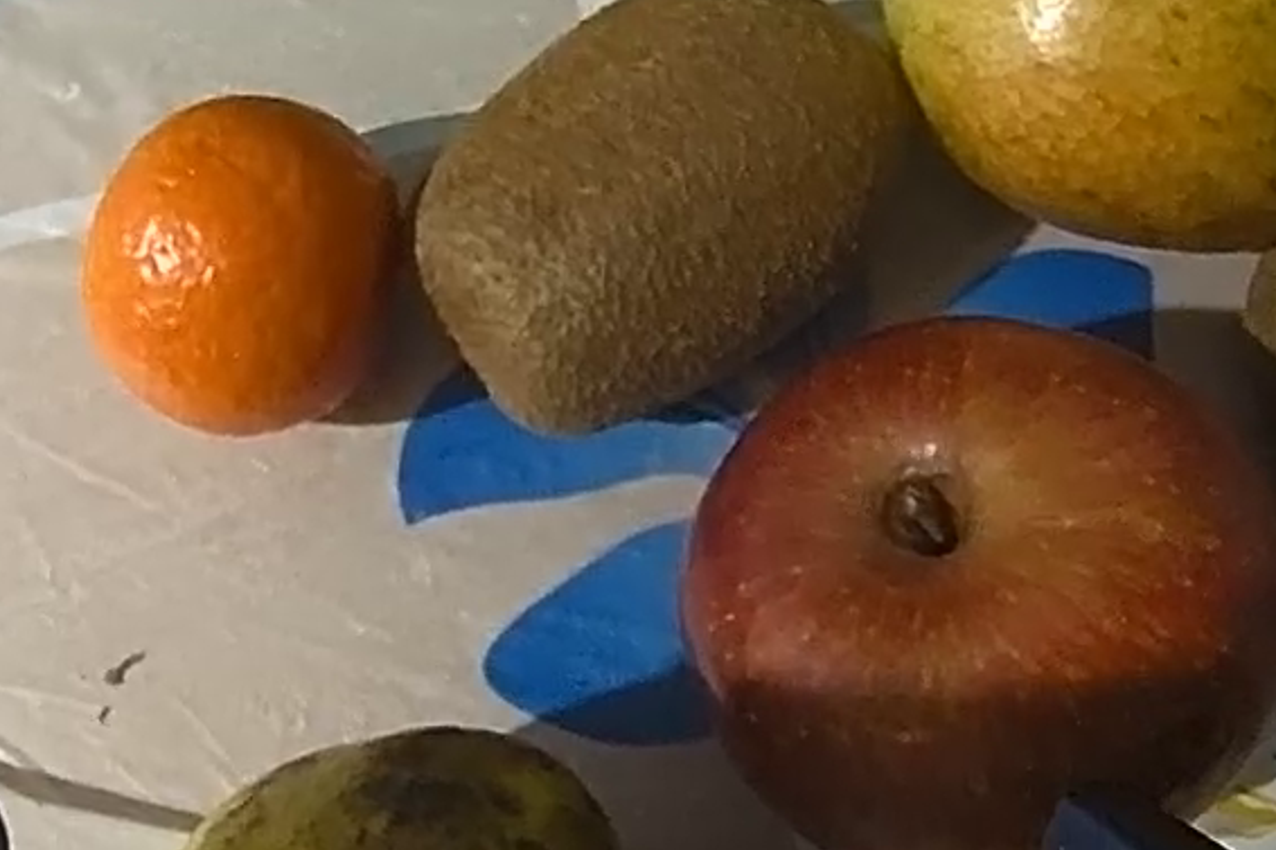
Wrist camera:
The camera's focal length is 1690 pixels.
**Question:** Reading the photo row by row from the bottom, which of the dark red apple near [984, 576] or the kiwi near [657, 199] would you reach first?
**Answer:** the dark red apple

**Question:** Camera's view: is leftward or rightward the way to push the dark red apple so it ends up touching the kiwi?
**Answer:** leftward

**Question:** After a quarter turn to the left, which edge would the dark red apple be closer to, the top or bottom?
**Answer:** top

